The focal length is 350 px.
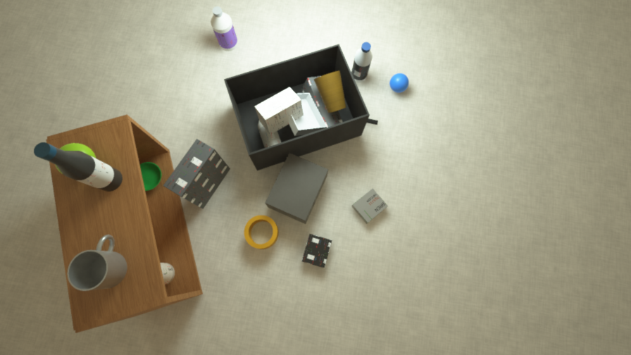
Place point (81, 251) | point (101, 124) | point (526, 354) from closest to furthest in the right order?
point (81, 251) → point (101, 124) → point (526, 354)

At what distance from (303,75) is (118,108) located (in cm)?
65.8

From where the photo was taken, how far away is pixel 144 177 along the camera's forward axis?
1.15 m

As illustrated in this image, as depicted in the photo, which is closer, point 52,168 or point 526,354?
point 52,168

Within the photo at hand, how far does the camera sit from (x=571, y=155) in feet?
3.99

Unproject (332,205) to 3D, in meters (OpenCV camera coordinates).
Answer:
(0.055, 0.092, 1.158)

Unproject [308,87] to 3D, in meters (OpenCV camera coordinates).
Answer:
(-0.025, -0.303, 1.184)

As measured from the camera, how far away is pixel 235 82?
1105mm

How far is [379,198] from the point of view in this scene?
113.9 cm

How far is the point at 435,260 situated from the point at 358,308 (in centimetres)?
29.1

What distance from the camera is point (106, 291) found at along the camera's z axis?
0.81 metres

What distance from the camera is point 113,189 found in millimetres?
865

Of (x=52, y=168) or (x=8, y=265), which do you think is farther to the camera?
(x=8, y=265)

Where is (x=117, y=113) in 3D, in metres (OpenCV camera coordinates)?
(-0.691, -0.223, 1.226)

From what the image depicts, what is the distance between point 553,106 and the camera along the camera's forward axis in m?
1.26

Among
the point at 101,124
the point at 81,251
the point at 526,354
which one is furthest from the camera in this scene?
the point at 526,354

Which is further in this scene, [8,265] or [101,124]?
[8,265]

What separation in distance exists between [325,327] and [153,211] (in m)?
0.65

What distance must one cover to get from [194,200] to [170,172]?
192 millimetres

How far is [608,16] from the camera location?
136.1cm

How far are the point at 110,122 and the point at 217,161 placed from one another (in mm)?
294

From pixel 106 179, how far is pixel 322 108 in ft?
2.13

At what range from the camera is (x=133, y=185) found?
0.87 metres
